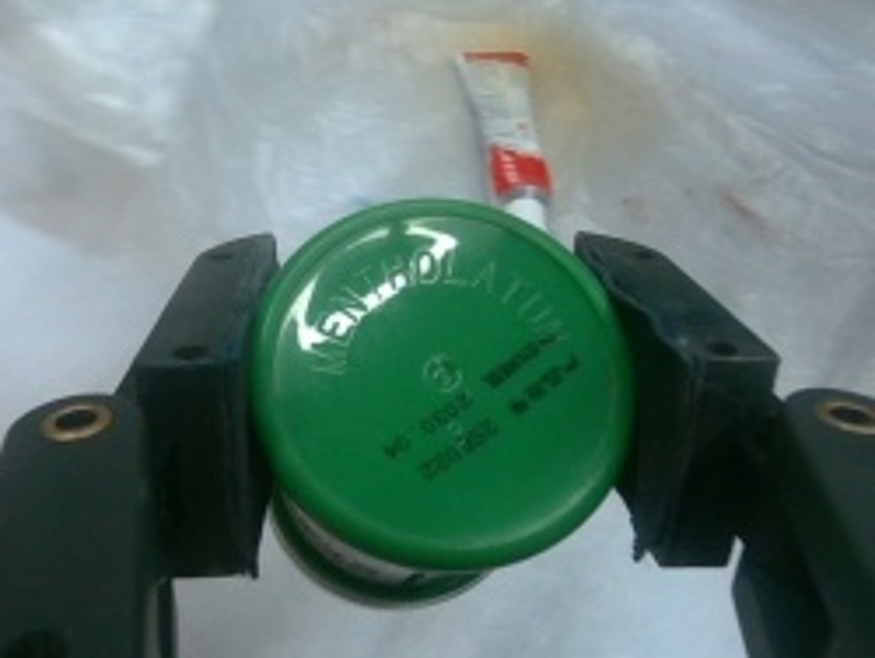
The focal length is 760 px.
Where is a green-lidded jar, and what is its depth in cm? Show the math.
Pixel: (442, 369)
Edge pixels: (409, 204), (477, 580)
Size in the image = sqrt((477 - 409)^2 + (580 - 204)^2) = 382 px
Real size: about 3.5 cm
Depth = focal length * real size / size in the image = 760 * 3.5 / 382 = 7.0 cm
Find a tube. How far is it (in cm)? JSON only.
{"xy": [495, 71], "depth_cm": 32.7}
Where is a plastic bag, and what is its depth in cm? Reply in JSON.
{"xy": [831, 124], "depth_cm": 33.7}
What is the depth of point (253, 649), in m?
0.18
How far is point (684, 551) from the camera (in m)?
0.07
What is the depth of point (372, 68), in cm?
33.1
